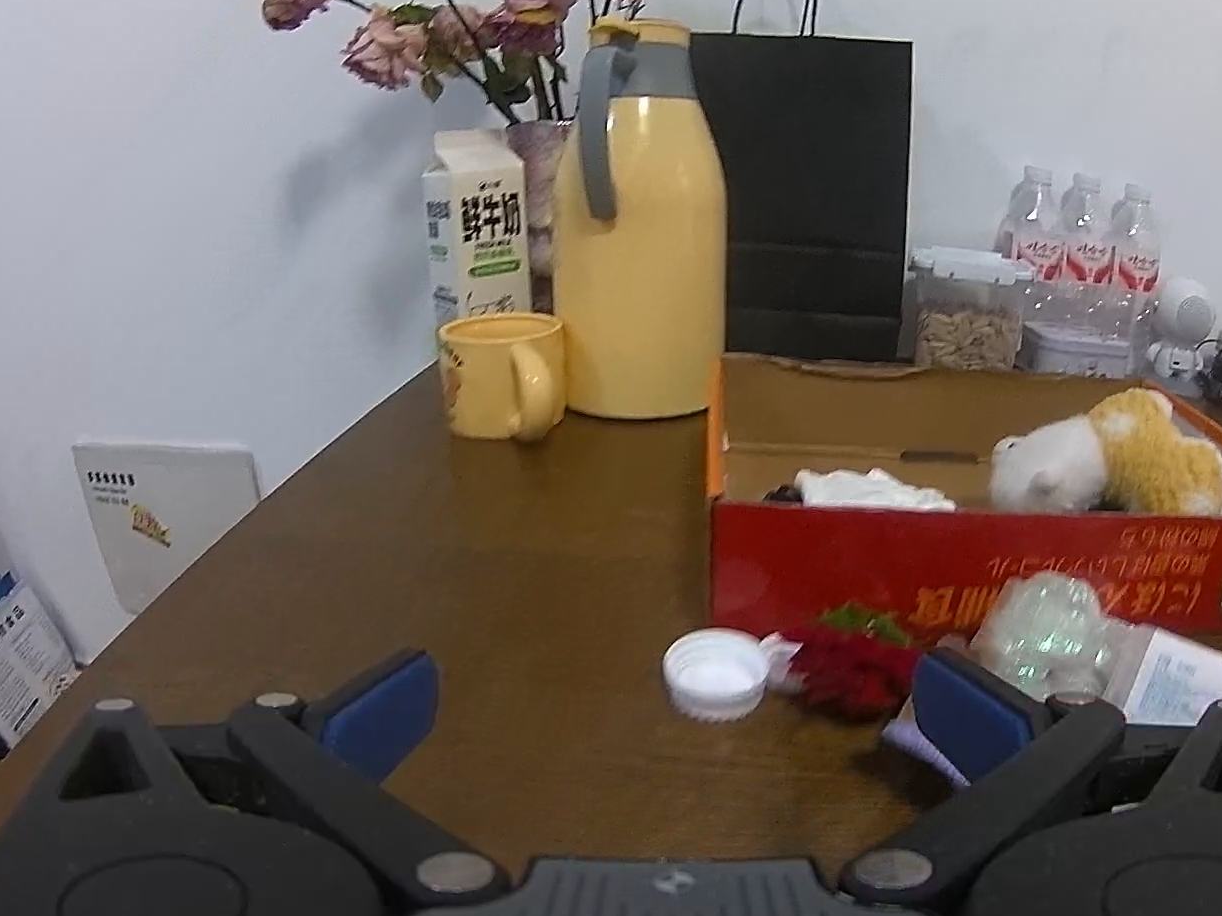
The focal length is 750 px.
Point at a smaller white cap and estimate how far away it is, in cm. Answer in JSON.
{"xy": [718, 670], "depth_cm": 27.7}
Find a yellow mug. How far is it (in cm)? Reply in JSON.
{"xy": [501, 363], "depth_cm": 51.0}
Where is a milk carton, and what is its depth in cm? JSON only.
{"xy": [473, 178], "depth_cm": 58.6}
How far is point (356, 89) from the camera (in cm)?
72.0
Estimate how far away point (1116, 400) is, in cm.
36.1
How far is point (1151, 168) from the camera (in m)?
0.670
